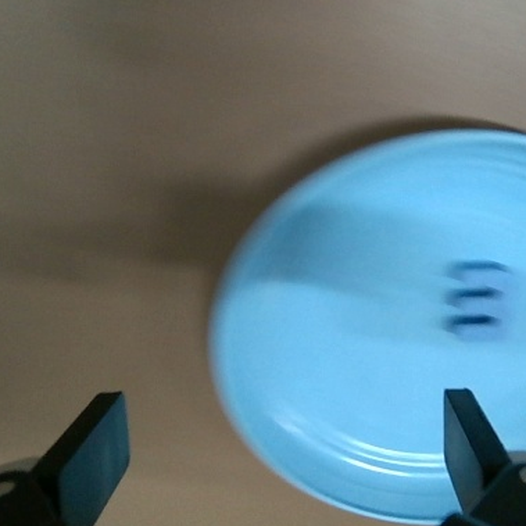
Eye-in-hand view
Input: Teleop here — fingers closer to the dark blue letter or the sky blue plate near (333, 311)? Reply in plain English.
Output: The sky blue plate is the nearer one.
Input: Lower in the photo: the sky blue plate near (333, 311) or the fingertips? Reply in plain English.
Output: In the photo, the fingertips appear lower than the sky blue plate near (333, 311).
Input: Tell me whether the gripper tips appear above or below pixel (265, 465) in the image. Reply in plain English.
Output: The gripper tips appear above pixel (265, 465) in the image.
